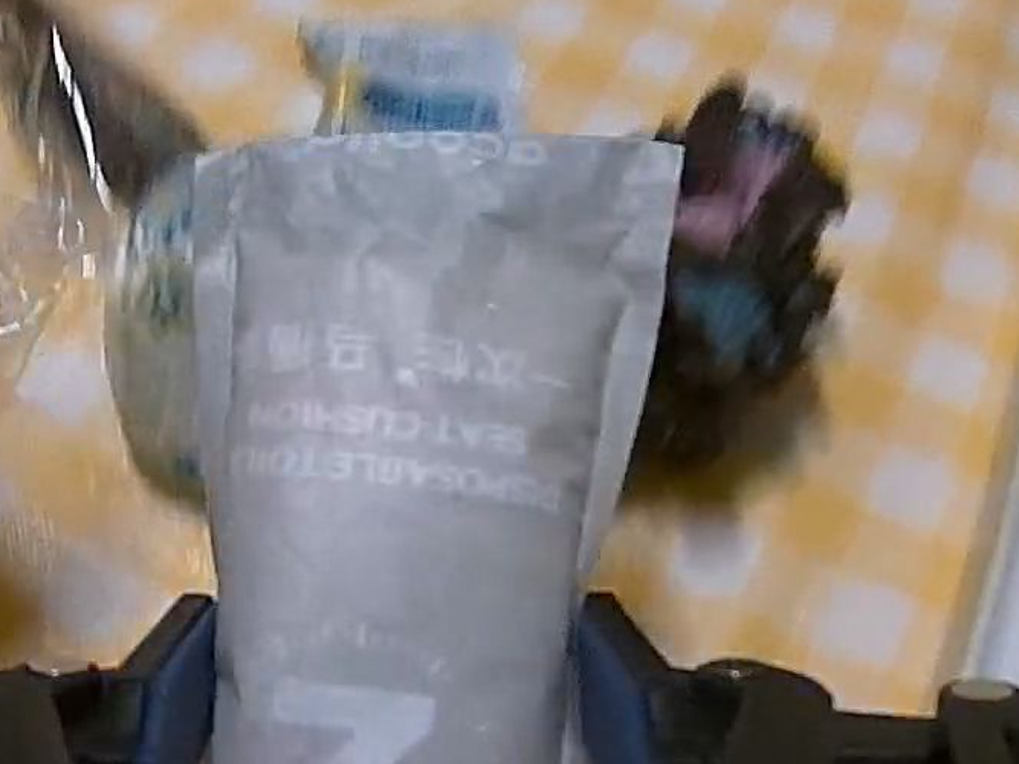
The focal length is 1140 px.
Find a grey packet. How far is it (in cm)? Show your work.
Position in the image: (427, 321)
Opposite edges: (211, 525), (604, 531)
Size in pixels = √((604 − 211)² + (531 − 525)²) = 393 px
Actual size ≈ 4.5 cm
Distance from the camera = focal length × actual size ÷ size in pixels = 1140 × 4.5 ÷ 393 = 13.1 cm
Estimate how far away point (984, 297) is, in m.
0.290
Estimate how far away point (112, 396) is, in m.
0.275
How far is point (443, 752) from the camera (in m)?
0.117
